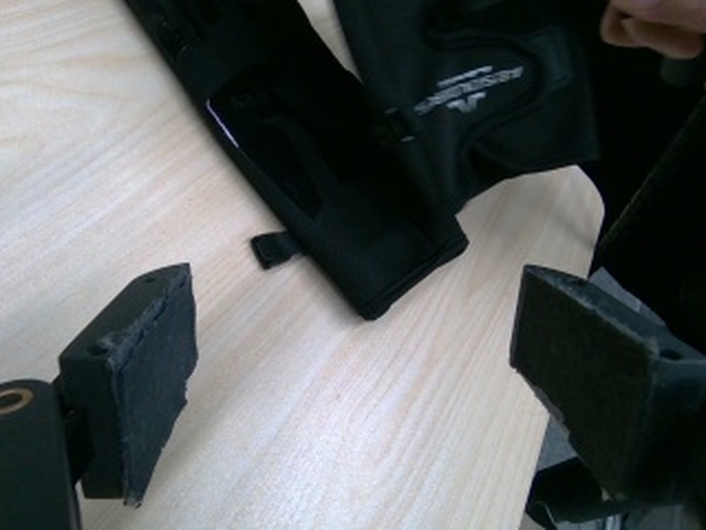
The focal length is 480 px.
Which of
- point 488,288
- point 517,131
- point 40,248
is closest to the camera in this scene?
point 40,248

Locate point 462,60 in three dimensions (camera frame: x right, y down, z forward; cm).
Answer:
(4.3, -8.1, 19.2)

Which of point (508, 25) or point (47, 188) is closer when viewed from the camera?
point (47, 188)

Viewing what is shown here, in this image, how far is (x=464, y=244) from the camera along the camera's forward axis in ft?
0.764

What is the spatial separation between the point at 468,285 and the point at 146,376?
19.6 cm

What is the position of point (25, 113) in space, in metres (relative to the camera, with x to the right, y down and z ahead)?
(-0.114, -0.053, 0.157)

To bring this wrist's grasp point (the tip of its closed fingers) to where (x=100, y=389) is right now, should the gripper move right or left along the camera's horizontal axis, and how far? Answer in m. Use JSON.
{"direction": "left", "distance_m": 0.033}

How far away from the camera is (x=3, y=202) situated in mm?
141

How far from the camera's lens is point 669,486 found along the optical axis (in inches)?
2.95

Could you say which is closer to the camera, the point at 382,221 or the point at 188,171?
the point at 188,171

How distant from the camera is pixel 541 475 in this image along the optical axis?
47.7 centimetres

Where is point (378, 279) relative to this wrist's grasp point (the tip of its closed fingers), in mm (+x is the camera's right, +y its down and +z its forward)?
(10, -2, 83)

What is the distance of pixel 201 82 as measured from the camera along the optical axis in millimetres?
194

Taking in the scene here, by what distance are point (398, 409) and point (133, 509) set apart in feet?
0.331

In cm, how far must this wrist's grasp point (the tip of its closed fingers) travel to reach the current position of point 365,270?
8.1

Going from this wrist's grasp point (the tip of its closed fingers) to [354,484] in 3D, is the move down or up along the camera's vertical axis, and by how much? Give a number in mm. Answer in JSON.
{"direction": "down", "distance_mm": 69}

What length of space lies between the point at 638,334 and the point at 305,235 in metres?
0.135

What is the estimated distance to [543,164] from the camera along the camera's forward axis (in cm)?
20.9

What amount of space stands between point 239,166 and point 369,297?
7.6 cm

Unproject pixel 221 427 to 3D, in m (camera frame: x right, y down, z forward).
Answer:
(-0.042, 0.052, 0.150)

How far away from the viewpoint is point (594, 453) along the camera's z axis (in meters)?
0.082

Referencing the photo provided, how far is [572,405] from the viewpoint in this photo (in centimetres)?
8.7

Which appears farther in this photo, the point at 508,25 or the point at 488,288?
the point at 488,288

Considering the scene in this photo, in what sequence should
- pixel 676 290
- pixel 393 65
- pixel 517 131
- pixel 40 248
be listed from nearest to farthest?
pixel 40 248 < pixel 393 65 < pixel 517 131 < pixel 676 290

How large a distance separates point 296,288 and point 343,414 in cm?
5.1

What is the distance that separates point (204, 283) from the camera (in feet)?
0.550

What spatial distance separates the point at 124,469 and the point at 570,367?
0.075 metres
